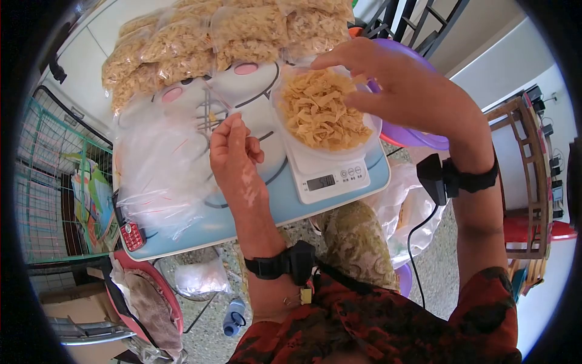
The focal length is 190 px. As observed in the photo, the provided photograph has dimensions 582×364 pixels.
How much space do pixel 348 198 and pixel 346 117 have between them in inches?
5.62

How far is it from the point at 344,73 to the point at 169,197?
1.075 ft

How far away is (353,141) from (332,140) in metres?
0.031

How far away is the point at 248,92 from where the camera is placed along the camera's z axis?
0.333m

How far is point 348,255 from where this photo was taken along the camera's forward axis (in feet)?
1.204

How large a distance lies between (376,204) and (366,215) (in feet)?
0.581

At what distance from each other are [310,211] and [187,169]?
22.0 centimetres

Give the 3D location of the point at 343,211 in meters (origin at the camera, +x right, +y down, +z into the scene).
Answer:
(0.091, 0.059, 0.371)

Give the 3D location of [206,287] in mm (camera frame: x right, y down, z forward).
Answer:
(-390, 446, 627)

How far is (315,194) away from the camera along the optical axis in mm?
301

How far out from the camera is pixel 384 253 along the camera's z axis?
37.1cm

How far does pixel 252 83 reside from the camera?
337 mm

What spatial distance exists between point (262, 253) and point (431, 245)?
116.9 cm

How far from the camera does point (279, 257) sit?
0.830 ft

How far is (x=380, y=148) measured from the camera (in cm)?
36.5

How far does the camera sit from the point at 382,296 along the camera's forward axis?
25.1 centimetres

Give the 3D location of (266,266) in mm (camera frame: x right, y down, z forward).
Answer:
(-46, 119, 244)

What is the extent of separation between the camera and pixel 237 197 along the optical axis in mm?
217
